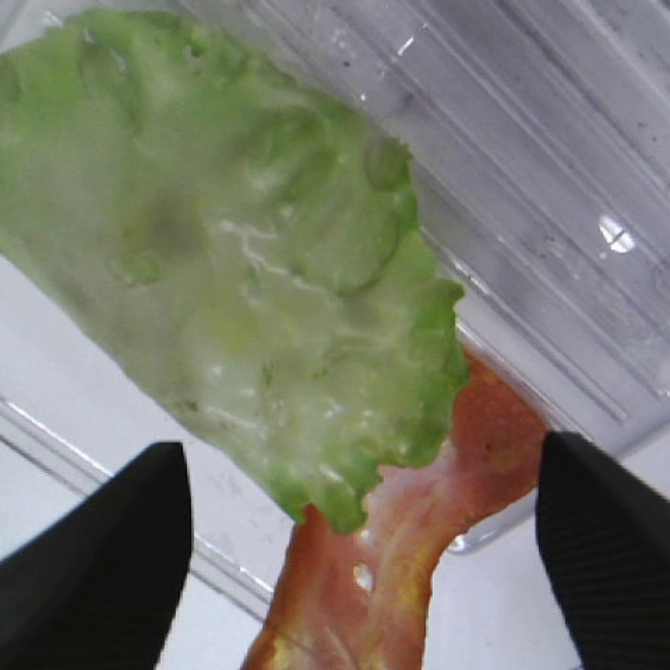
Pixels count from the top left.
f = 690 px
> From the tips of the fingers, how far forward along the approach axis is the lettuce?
approx. 2.0 cm
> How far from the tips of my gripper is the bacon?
approx. 6.6 cm
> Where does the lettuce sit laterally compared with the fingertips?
2.7 cm to the left
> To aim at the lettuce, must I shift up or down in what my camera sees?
up
